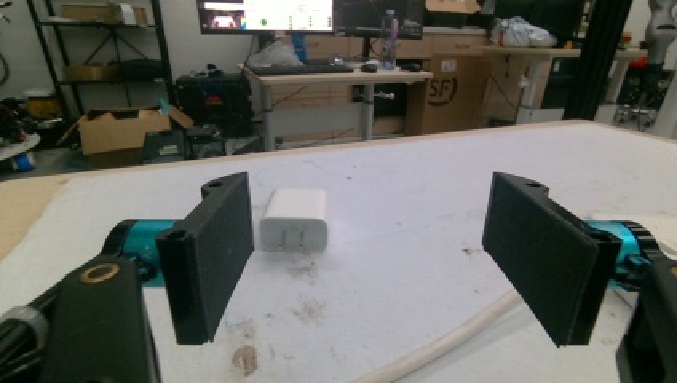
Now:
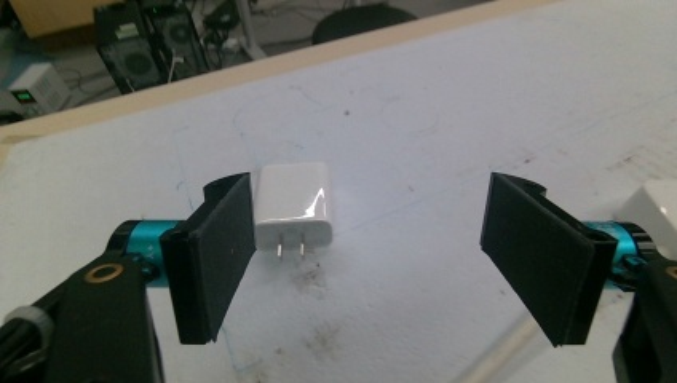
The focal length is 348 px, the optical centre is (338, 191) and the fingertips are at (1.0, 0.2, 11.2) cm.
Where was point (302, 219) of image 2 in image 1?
[303, 217]
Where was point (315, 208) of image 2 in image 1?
[315, 212]
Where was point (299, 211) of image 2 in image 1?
[301, 213]
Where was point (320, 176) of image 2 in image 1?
[321, 197]
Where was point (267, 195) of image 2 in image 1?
[275, 207]
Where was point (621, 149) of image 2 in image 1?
[581, 211]
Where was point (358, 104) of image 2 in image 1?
[359, 173]
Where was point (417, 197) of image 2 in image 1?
[404, 228]
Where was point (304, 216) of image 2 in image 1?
[305, 215]
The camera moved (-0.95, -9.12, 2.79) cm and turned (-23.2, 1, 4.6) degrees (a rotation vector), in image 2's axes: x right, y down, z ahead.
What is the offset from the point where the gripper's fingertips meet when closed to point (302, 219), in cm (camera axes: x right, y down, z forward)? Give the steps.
In image 1: (303, 217)
Lens distortion: small
With the camera's turn undone = (303, 217) rotated by (23.2, -1, -4.6) degrees = (291, 75)
Disparity in y = 75 - 219 = -144 px
Pixels from centre = 75 - 191 = -116 px
Depth = (focal length * move down - pixels from centre * move ahead) / disparity = (348 * (-9.12) - (-116) * 2.79) / (-144) = (-3173.76 - (-323.64)) / (-144) = -2850.12 / (-144) = 19.8 cm
Right of the camera = (x - centre x) * depth / focal length = (302 - 338) * 19.8 / 348 = -2.0 cm
Down from the camera = (y - centre y) * depth / focal length = (219 - 191) * 19.8 / 348 = 1.6 cm
Offset = (right, down, depth) - fingertips = (-2.0, 1.6, 19.8) - (1.0, 0.2, 11.2) = (-3.0, 1.4, 8.6) cm
Would the fingertips close on that exact spot? no
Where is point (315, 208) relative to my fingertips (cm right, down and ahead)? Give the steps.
In image 1: (315, 212)
Lens distortion: small
With the camera's turn undone = (315, 212) rotated by (23.2, -1, -4.6) degrees = (303, 68)
Disparity in y = 68 - 208 = -140 px
Pixels from centre = 68 - 191 = -123 px
Depth = (focal length * move down - pixels from centre * move ahead) / disparity = (348 * (-9.12) - (-123) * 2.79) / (-140) = (-3173.76 - (-343.17)) / (-140) = -2830.59 / (-140) = 20.2 cm
Right of the camera = (x - centre x) * depth / focal length = (315 - 338) * 20.2 / 348 = -1.3 cm
Down from the camera = (y - centre y) * depth / focal length = (208 - 191) * 20.2 / 348 = 1.0 cm
Offset = (right, down, depth) - fingertips = (-1.3, 1.0, 20.2) - (1.0, 0.2, 11.2) = (-2.3, 0.8, 9.0) cm
Would the fingertips close on that exact spot? no
